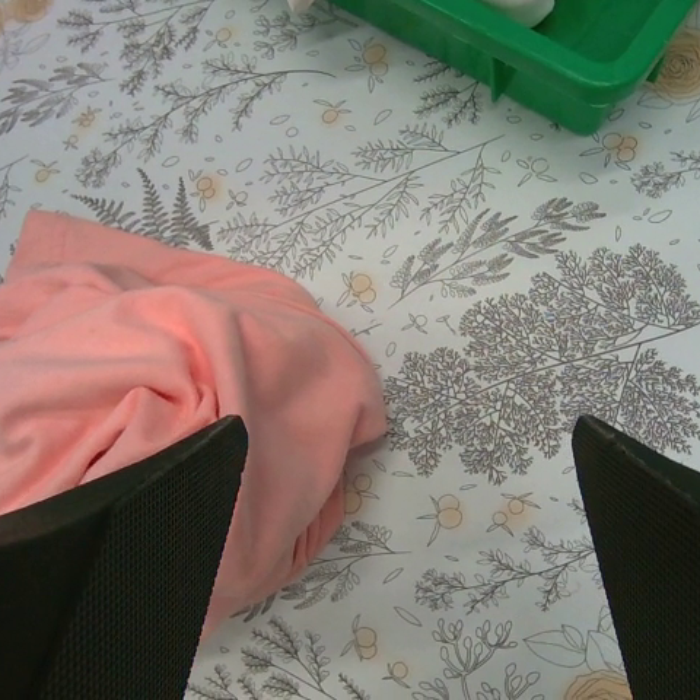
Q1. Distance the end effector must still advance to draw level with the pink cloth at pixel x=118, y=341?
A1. Close to 2.2 inches.

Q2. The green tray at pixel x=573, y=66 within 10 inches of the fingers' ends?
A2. Yes.

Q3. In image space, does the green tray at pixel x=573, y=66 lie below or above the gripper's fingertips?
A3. In the camera image, the green tray at pixel x=573, y=66 is above the gripper's fingertips.

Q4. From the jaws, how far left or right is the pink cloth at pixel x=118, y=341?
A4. Something like 4.2 inches left.

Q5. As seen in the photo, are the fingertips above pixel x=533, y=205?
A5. No.

